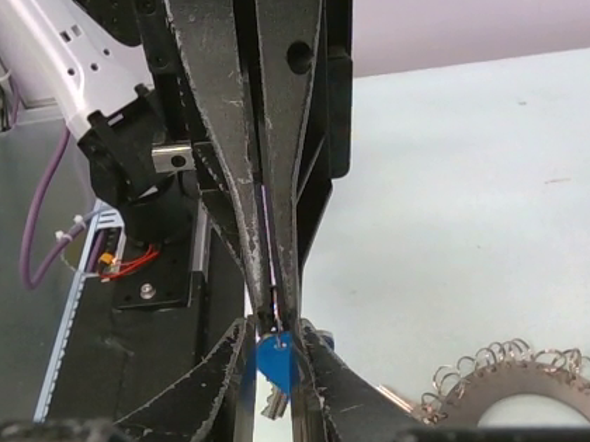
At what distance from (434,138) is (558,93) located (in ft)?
0.542

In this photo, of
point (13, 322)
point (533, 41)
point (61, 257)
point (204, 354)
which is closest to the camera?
point (204, 354)

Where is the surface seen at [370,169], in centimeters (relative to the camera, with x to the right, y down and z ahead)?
(8.0, -5.5, 60.3)

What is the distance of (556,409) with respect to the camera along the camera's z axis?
0.383 m

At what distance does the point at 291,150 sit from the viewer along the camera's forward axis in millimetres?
164

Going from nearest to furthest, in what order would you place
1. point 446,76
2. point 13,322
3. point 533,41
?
point 13,322 → point 446,76 → point 533,41

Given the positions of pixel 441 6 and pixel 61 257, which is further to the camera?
pixel 441 6

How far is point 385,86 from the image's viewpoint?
2.365 ft

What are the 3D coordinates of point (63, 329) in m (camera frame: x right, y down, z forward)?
(-0.212, 0.099, 0.488)

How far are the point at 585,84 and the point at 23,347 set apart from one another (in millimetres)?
674

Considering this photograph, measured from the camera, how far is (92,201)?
0.625m

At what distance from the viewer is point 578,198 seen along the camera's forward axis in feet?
1.751

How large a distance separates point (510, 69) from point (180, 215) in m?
0.461

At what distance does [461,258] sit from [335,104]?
33.0 centimetres

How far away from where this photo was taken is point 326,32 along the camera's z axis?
0.186 metres

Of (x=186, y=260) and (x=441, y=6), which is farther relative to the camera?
(x=441, y=6)

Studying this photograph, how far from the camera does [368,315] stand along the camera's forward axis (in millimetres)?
462

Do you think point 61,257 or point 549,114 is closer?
point 61,257

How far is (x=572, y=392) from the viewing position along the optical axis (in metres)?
0.389

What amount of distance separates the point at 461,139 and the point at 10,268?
0.503 m

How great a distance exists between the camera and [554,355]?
0.415m

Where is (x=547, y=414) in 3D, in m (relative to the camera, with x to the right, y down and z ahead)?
(0.178, 0.137, 0.381)

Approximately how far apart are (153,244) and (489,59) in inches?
21.17
